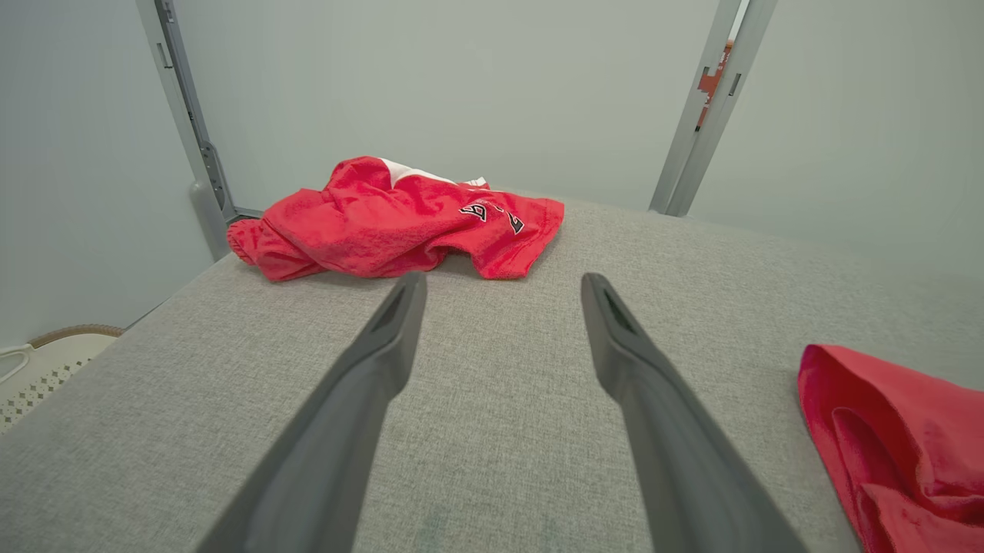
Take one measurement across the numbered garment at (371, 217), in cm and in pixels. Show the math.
True span ≈ 23.9 cm
Opposite edges: (260, 219), (562, 216)
Span in pixels = √((562 − 260)² + (219 − 216)²) = 302 px
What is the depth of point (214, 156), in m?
0.838
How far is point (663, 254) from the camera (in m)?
0.340
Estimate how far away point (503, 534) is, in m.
0.159
